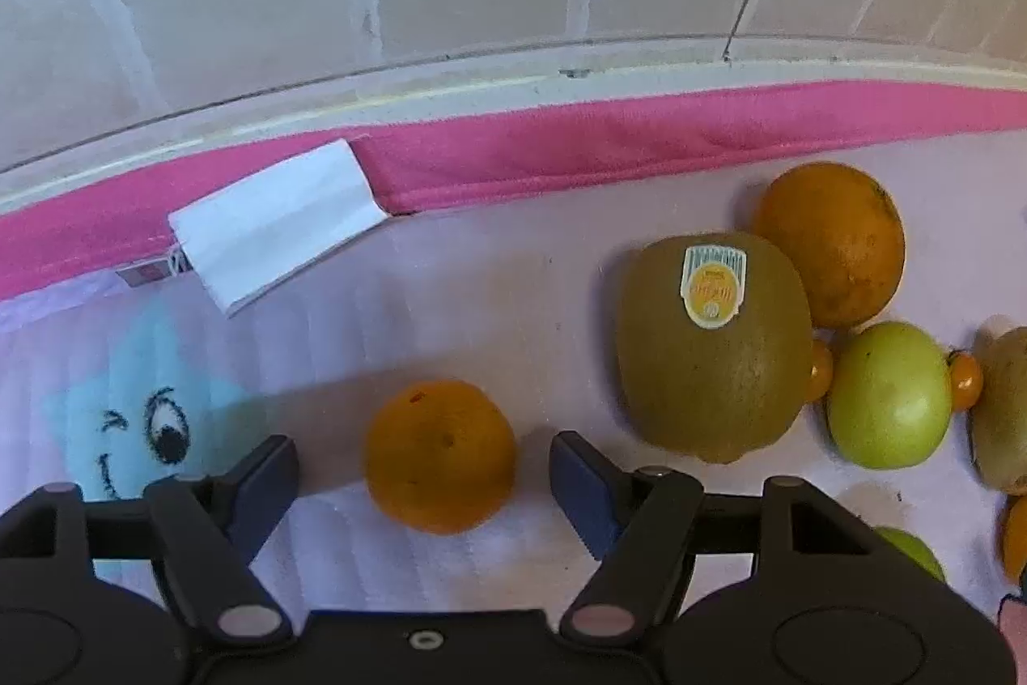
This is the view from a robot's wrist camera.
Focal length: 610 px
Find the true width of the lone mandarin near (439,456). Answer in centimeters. 3.9 cm
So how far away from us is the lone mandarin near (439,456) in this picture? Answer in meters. It's roughly 0.141 m from the lens.
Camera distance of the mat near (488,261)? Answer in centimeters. The depth is 19.5 cm.
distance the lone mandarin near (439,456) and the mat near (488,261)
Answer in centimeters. Approximately 7.5 cm.
